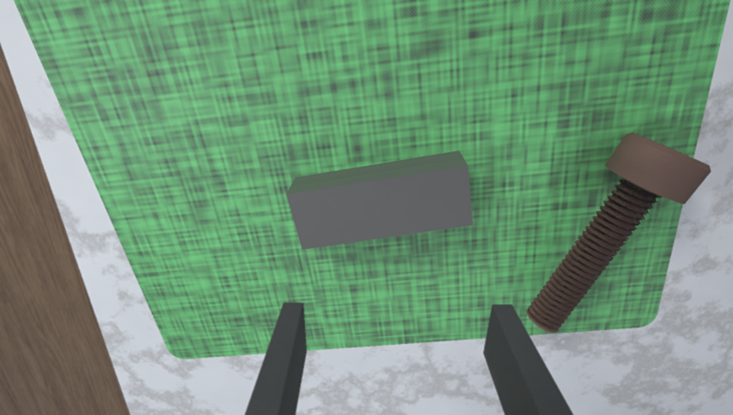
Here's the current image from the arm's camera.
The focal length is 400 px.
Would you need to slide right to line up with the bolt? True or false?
True.
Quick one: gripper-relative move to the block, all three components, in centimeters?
0.1 cm left, 0.1 cm up and 9.0 cm forward, relative to the hand.
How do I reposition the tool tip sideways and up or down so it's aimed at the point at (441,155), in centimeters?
Correction is 3.0 cm right and 1.8 cm up.
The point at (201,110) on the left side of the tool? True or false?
True.
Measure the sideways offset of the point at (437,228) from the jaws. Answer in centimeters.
Roughly 2.8 cm right for the point at (437,228).
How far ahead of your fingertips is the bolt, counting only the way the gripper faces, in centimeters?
8.4 cm.
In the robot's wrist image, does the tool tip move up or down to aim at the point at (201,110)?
Shift up.
